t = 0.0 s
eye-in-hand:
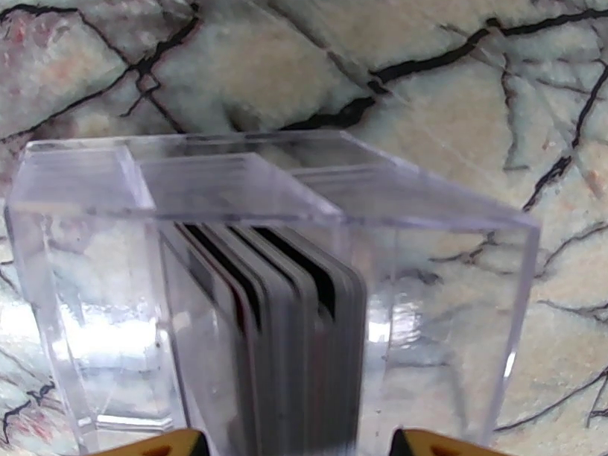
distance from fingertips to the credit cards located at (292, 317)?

32 mm.

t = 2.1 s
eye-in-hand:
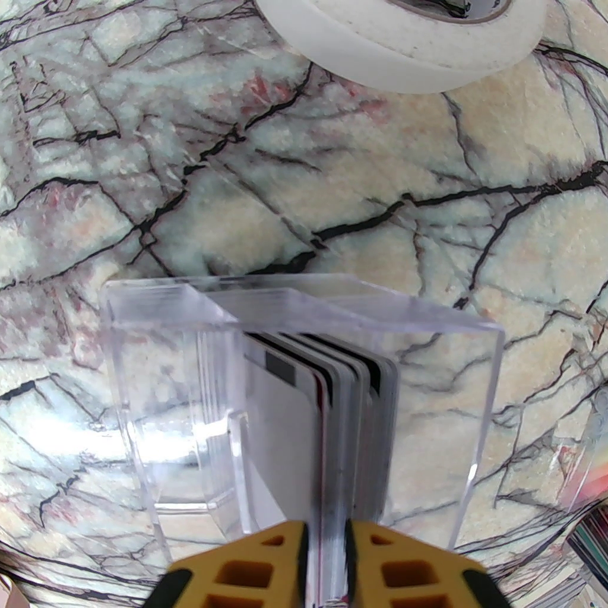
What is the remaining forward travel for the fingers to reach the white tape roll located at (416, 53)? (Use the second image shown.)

67 mm.

